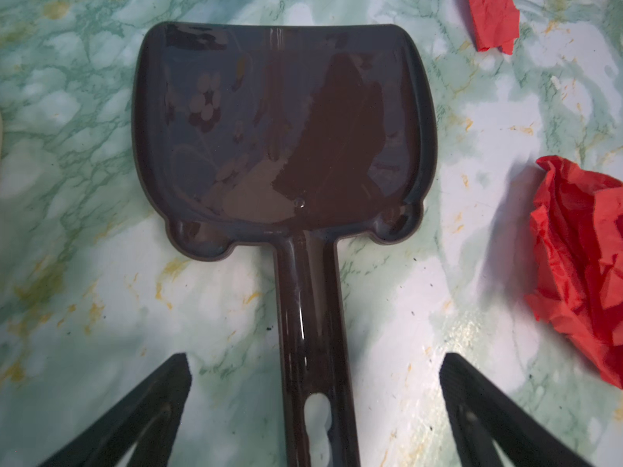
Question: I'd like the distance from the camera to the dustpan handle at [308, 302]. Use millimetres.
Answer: 129 mm.

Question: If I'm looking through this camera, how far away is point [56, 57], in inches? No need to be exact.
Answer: Roughly 6 in from the viewpoint.

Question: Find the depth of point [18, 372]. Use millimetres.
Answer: The camera is 120 mm from point [18, 372].

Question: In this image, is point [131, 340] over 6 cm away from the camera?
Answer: yes

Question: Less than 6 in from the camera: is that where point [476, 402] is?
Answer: yes

